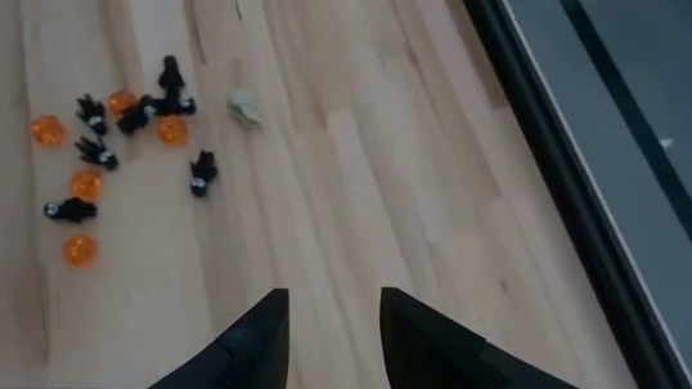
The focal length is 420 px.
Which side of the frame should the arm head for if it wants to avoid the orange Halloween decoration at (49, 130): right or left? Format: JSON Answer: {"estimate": "right"}
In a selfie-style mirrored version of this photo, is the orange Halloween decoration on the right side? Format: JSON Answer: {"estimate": "yes"}
